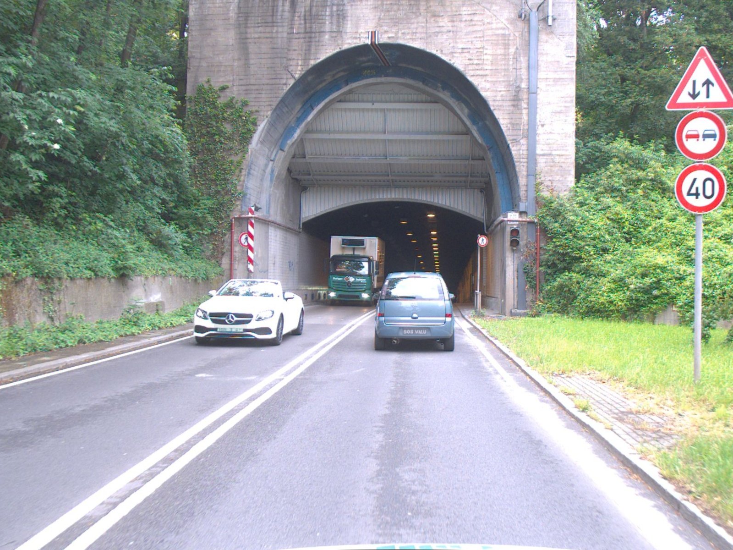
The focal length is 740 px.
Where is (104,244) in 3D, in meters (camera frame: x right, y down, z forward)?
(-7.13, -0.79, 20.45)

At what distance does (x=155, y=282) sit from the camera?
2199cm

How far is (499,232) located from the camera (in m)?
32.4

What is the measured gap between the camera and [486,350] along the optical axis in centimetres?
1563

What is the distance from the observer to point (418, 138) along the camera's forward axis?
33894mm

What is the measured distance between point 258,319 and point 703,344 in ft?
30.4

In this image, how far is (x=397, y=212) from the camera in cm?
4530

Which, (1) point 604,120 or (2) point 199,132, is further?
(1) point 604,120

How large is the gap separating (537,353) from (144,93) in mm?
11535

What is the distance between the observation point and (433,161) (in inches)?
1376

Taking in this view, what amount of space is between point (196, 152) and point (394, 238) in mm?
35651

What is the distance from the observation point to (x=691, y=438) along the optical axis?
5848 mm

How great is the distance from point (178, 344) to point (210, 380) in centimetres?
543

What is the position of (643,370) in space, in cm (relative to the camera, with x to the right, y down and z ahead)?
(385, 126, 1013)

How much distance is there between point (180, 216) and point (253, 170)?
3.50 meters

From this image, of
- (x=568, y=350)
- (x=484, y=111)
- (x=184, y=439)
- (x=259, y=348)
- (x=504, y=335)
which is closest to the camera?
(x=184, y=439)

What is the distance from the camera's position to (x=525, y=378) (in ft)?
37.0

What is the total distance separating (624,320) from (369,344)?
33.2 ft

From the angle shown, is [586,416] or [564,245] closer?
[586,416]

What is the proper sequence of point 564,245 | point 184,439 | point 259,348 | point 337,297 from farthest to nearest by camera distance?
point 337,297 > point 564,245 > point 259,348 > point 184,439

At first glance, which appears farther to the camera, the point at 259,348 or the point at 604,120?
the point at 604,120

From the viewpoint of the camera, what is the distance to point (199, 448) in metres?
6.59

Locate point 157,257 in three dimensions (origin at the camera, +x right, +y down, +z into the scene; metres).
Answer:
(-6.73, -0.53, 24.08)
